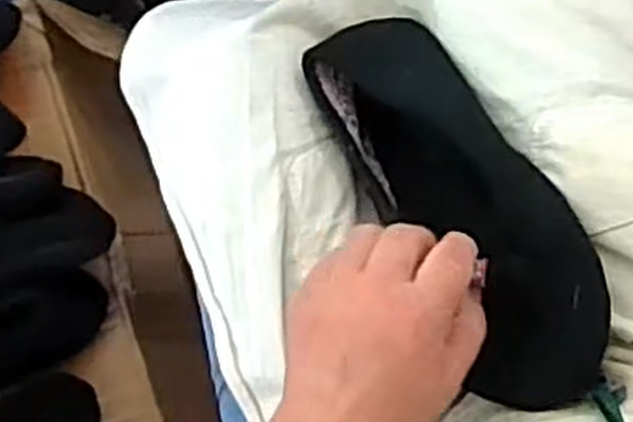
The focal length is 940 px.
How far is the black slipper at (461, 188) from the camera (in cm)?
53.0
